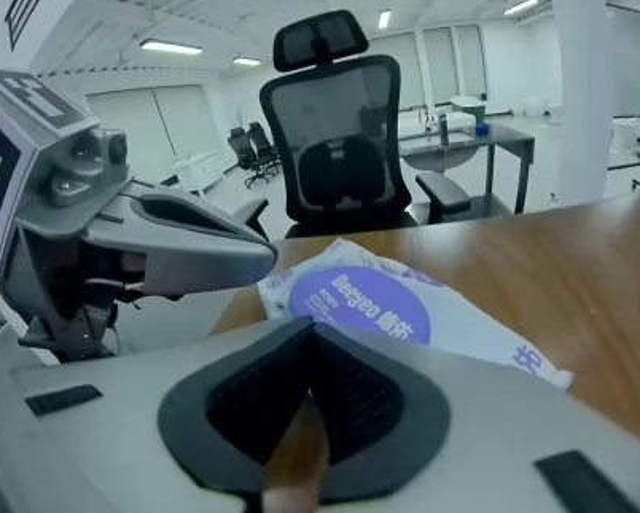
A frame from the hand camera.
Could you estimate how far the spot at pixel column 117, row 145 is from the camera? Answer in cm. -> approximately 11.2 centimetres
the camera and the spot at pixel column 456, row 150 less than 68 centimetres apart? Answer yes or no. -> no
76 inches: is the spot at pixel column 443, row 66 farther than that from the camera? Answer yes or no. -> yes
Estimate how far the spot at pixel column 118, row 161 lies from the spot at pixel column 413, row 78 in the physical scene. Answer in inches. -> approximately 250.8 inches
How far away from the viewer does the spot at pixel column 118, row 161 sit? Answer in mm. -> approximately 117 millimetres
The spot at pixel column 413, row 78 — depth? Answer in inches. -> approximately 175.4 inches
